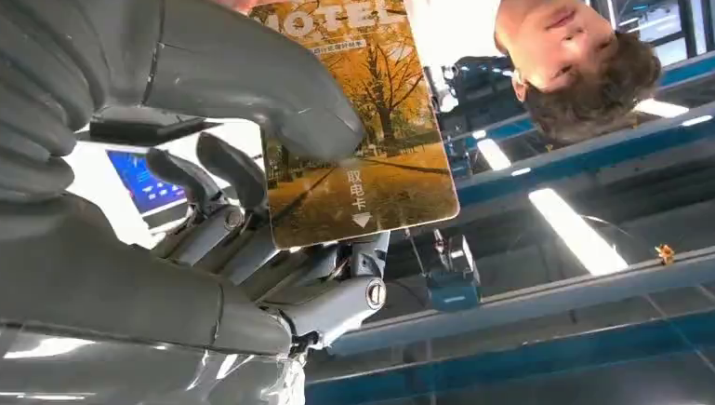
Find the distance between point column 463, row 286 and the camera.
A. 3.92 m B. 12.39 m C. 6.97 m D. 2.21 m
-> D
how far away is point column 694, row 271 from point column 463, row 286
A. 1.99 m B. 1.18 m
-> B
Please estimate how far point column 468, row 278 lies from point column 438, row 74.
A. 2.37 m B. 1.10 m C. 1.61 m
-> B
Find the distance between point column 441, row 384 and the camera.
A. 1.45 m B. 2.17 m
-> B
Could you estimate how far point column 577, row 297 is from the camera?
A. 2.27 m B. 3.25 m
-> A
